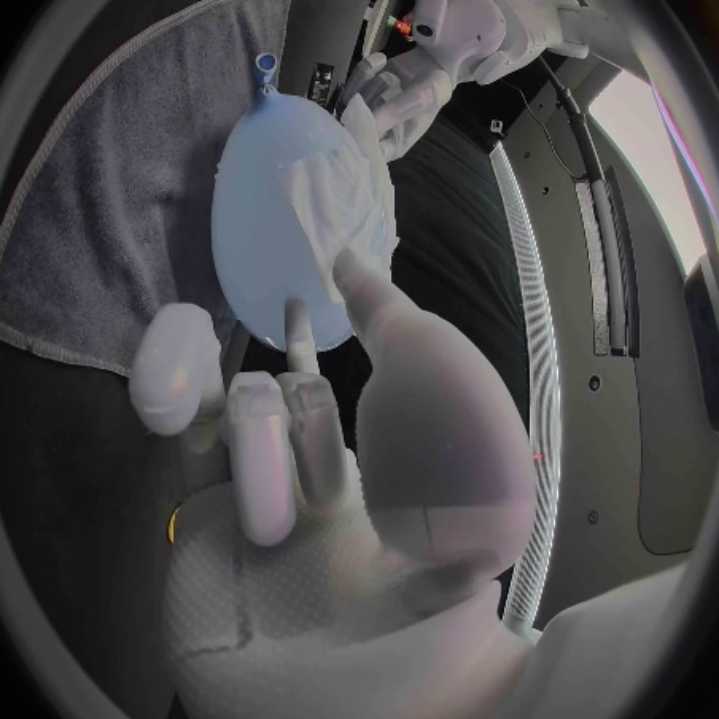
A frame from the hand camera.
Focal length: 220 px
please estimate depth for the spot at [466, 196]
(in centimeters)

131 cm

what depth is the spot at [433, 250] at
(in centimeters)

104 cm

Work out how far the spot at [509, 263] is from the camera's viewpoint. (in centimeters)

133 cm

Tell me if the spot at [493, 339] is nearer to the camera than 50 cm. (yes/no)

no

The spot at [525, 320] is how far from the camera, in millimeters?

1247 mm

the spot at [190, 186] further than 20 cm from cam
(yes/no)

no

